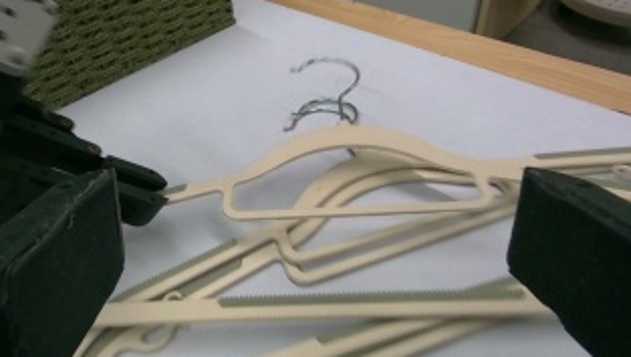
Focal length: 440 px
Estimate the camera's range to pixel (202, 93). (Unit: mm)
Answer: 386 millimeters
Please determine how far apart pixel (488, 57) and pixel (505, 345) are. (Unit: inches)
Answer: 12.3 inches
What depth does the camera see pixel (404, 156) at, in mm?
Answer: 298 millimeters
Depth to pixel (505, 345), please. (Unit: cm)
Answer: 22.0 centimeters
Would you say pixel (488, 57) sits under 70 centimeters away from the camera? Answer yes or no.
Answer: yes
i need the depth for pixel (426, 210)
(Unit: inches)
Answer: 10.6 inches
